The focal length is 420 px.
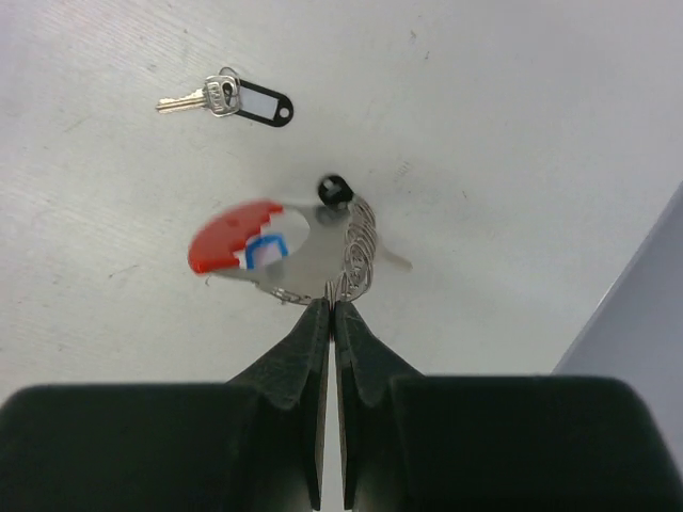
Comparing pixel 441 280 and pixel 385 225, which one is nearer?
pixel 385 225

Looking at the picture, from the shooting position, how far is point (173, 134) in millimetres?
277

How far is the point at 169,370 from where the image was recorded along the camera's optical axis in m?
0.329

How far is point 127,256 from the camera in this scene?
0.969 feet

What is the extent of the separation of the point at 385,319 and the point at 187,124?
0.695 feet

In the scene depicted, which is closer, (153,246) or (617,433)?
(617,433)

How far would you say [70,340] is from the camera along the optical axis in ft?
1.004

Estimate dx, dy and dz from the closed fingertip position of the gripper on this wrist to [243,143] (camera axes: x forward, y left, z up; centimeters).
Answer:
(13.8, 6.2, 9.5)

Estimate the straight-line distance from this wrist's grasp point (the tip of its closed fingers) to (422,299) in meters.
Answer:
0.217

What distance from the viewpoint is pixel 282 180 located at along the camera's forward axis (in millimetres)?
300

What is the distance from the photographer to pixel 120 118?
26.8cm

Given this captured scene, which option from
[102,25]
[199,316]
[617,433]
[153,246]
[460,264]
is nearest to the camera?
[617,433]

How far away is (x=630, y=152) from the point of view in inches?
13.73

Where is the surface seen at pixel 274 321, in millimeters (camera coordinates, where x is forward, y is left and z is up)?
(333, 51, -53)

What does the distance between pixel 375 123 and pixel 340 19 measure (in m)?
0.070

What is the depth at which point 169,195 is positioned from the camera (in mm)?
288

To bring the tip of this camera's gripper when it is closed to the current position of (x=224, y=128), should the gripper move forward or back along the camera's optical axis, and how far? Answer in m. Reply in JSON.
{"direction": "forward", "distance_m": 0.133}

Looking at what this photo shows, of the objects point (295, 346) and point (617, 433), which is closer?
point (617, 433)

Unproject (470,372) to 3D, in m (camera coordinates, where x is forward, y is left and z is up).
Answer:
(0.387, -0.121, -0.109)

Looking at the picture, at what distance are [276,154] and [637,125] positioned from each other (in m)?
0.296

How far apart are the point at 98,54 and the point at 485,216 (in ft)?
0.963

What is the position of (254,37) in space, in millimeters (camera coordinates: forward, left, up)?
(268, 55, 139)

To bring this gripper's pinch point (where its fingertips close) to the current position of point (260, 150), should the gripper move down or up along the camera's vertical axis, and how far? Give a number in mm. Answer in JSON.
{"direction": "up", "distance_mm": 90}

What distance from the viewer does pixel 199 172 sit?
287 millimetres

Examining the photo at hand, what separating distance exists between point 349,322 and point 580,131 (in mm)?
312

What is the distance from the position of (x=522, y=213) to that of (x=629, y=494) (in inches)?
13.73

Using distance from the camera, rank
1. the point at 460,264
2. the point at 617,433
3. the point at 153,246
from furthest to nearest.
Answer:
the point at 460,264, the point at 153,246, the point at 617,433
